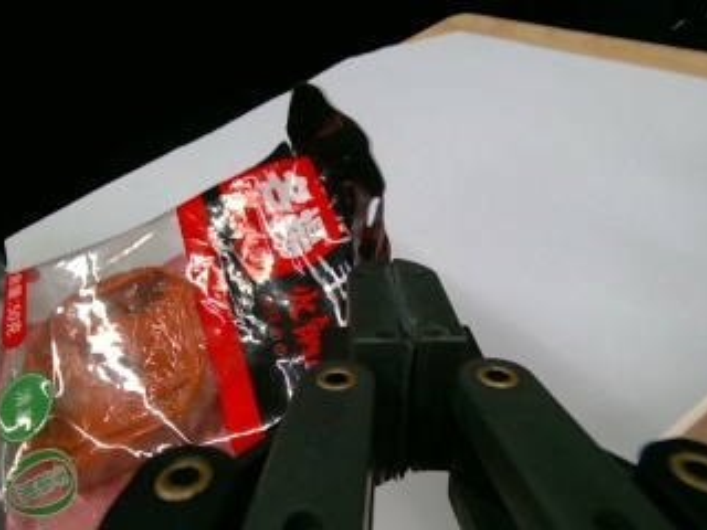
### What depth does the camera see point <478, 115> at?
Approximately 39.5 centimetres.

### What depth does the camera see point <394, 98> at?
Approximately 45.2 centimetres.

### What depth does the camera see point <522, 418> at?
Approximately 6.2 centimetres.

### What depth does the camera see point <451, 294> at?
Approximately 26.9 centimetres.

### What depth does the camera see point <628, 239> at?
Approximately 26.7 centimetres.

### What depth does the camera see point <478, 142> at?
Approximately 36.8 centimetres.

